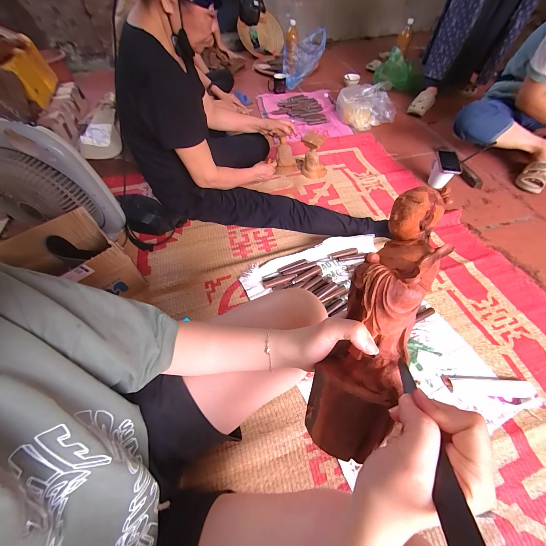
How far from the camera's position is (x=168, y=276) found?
31.48 inches

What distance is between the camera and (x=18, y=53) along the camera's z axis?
3.621 feet

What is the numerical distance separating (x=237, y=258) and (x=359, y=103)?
45.77 inches

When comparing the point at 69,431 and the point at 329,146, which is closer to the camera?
the point at 69,431

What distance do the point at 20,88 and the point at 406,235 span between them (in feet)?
5.587

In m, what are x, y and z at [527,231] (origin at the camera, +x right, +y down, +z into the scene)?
(0.976, -0.159, 0.903)

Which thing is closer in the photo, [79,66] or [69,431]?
[69,431]

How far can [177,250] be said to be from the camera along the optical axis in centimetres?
87.3

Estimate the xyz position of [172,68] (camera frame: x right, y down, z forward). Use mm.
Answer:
(-275, -561, 648)

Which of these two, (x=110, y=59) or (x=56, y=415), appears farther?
(x=110, y=59)

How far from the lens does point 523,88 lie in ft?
3.206

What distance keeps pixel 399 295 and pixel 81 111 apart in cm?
192.0

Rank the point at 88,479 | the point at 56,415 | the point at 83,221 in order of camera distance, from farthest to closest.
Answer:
the point at 83,221 > the point at 88,479 > the point at 56,415

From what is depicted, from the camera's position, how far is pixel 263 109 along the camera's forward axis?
59.07 inches

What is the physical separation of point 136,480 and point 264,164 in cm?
95.7

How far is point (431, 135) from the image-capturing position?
127.6cm

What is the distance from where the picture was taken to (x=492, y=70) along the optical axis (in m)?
1.418

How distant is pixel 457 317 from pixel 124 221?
1145 mm

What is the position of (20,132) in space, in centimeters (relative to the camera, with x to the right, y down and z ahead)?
(-60.9, -33.9, 57.0)

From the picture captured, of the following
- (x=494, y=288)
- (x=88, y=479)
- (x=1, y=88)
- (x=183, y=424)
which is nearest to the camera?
(x=88, y=479)

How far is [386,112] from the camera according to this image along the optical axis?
1322 millimetres

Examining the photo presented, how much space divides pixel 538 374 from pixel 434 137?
3.943 ft

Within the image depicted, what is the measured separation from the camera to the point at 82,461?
214 mm
